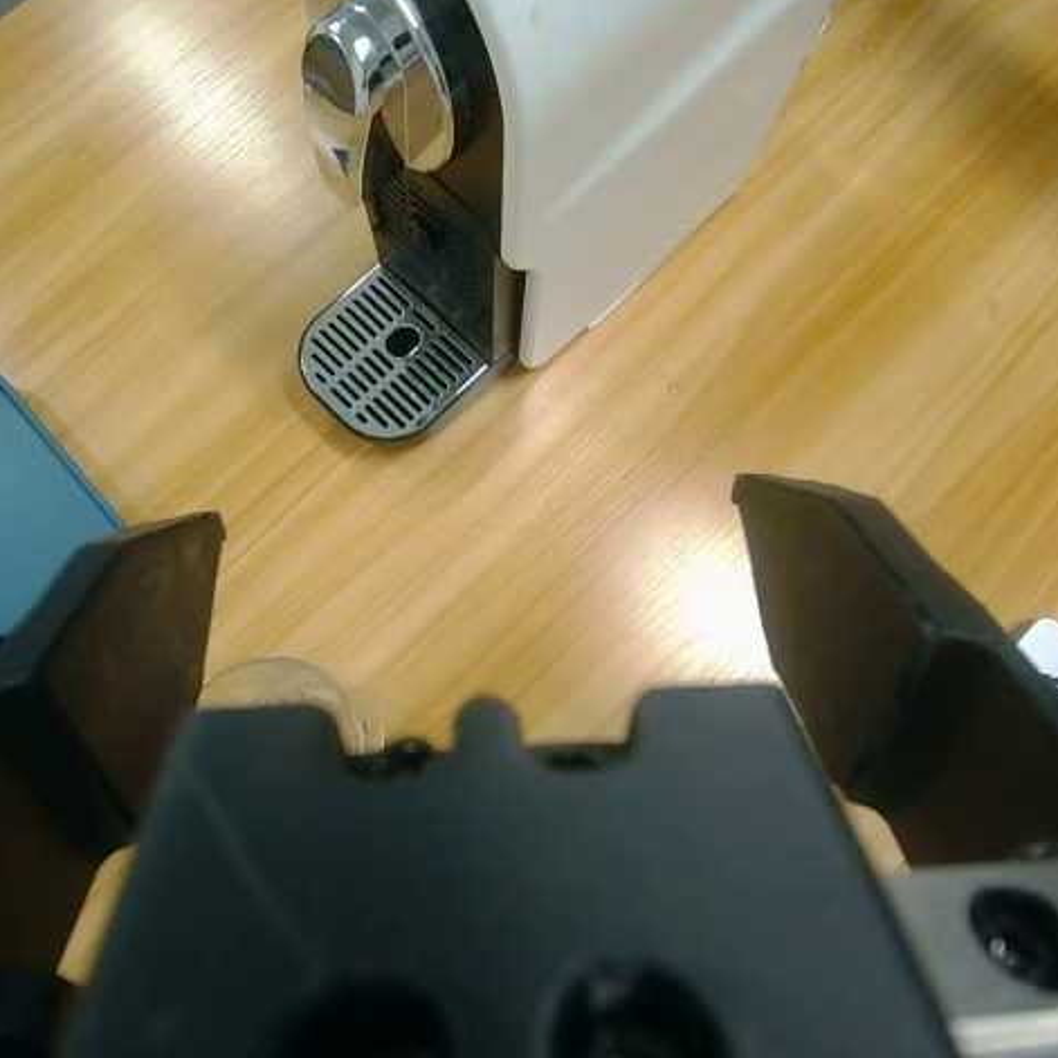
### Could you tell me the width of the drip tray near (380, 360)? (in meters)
0.083 m

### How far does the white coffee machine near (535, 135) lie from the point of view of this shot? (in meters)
0.200 m

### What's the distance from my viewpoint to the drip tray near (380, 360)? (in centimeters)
34.1 cm

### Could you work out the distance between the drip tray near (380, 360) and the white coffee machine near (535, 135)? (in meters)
0.158 m

